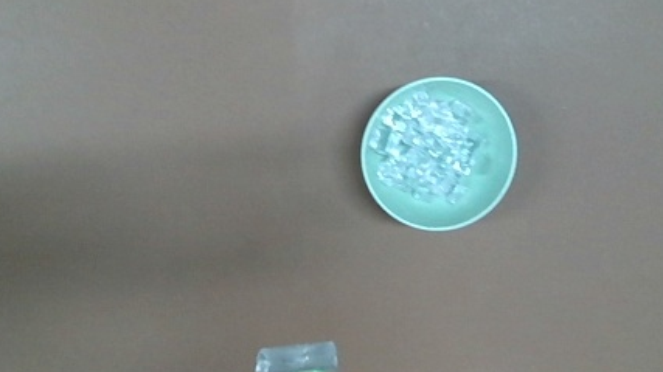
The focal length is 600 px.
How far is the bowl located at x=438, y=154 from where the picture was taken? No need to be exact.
Approximately 55 centimetres

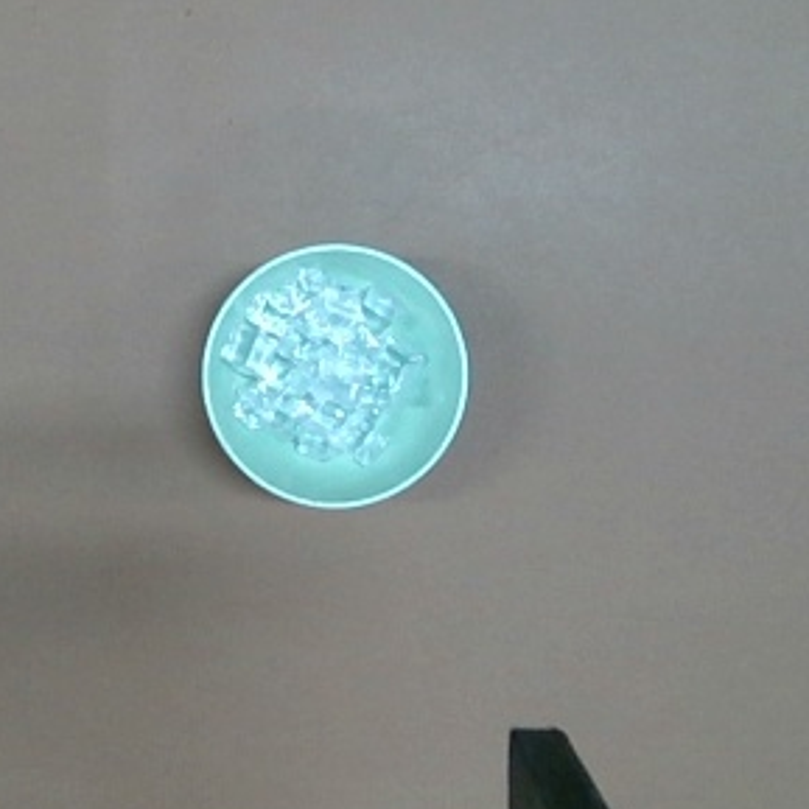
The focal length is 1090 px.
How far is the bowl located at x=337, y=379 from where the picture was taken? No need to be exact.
Approximately 58 centimetres

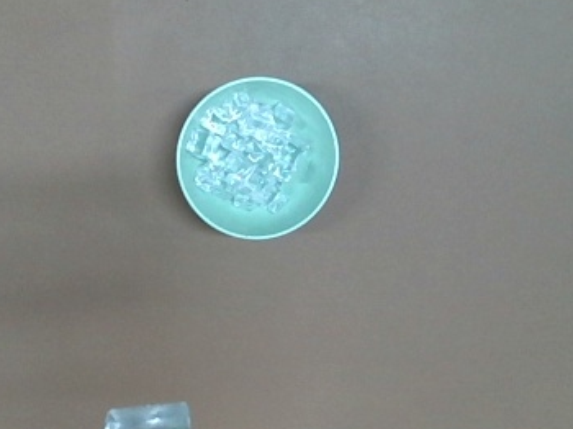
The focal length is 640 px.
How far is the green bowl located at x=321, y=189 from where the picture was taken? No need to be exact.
Approximately 54 centimetres

